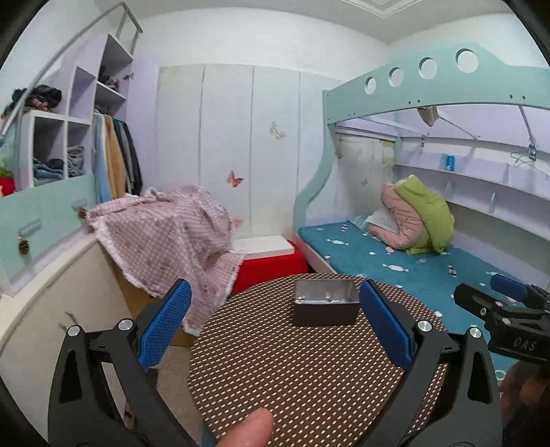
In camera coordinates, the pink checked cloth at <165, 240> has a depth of 0.84m.
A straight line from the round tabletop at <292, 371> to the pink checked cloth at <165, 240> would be 0.76m long.
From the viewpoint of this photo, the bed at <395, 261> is 1.22m away.
